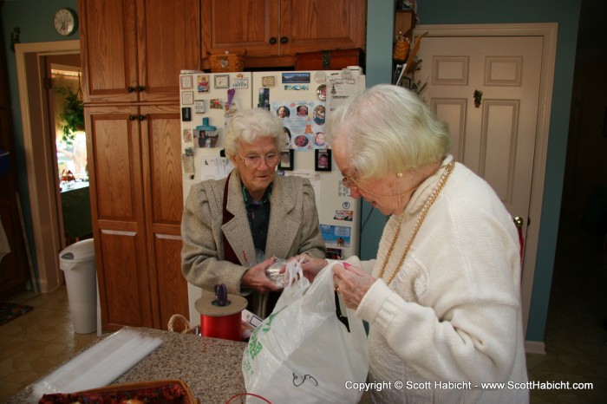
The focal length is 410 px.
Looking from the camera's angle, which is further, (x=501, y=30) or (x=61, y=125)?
(x=61, y=125)

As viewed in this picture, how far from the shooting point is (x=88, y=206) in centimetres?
502

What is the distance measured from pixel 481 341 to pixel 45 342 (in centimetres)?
330

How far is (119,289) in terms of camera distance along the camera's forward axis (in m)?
2.93

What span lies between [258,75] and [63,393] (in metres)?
1.80

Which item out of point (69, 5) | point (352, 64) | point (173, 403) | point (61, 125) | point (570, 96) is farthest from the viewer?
point (61, 125)

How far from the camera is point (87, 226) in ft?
16.6

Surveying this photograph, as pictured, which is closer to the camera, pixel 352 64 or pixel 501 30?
pixel 352 64

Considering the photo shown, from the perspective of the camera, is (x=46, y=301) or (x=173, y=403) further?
(x=46, y=301)

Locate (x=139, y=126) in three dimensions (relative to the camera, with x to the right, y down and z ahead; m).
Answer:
(-1.10, -0.51, 2.72)

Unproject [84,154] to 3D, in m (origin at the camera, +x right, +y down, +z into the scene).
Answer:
(-3.06, -0.66, 5.67)

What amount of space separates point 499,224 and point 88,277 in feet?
10.2

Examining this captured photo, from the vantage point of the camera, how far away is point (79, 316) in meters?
3.11

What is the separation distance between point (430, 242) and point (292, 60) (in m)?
1.86

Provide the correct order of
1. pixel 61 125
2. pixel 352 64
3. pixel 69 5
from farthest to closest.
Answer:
pixel 61 125 → pixel 69 5 → pixel 352 64

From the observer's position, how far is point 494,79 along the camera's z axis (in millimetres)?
2771

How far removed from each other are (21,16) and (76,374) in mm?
3732

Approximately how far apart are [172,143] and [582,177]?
709 centimetres

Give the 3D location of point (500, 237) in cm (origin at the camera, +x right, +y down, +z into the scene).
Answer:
(38, 7, 78)

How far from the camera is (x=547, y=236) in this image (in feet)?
9.05

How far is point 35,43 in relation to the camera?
134 inches

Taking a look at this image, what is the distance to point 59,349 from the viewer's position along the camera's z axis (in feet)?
9.52

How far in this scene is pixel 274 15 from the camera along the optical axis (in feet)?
7.75
